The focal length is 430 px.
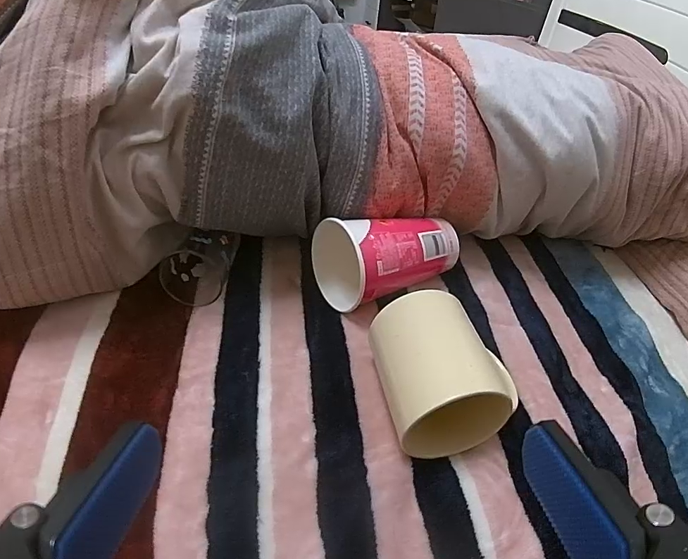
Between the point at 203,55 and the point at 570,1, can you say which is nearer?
the point at 203,55

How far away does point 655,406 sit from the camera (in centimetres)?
31.8

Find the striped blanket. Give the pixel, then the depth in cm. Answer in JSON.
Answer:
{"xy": [273, 455], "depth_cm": 27.3}

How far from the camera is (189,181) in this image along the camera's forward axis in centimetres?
32.5

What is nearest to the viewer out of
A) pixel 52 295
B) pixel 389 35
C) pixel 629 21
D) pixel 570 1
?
pixel 52 295

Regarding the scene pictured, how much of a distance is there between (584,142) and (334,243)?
0.871ft

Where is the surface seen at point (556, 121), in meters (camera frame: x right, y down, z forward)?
(0.205, -0.154, 0.362)

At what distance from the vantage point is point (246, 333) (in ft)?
1.171

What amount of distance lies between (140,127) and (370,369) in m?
0.264

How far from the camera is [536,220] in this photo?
437mm

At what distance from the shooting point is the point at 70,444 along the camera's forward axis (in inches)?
9.81

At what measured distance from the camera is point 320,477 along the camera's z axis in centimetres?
26.3

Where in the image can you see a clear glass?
(197, 275)

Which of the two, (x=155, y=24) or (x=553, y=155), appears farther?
(x=553, y=155)

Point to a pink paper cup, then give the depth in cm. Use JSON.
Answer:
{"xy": [384, 260], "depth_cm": 35.7}

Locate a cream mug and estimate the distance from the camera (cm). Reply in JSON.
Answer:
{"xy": [439, 374], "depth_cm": 26.2}

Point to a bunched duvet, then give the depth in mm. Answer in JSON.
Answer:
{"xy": [218, 131], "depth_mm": 298}

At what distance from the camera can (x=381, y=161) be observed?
0.375 m

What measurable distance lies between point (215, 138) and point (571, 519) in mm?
313

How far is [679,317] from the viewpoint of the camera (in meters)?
0.399

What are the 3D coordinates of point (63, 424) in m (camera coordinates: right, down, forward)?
(-0.210, 0.106, 0.260)

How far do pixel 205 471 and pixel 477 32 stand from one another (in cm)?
155.0
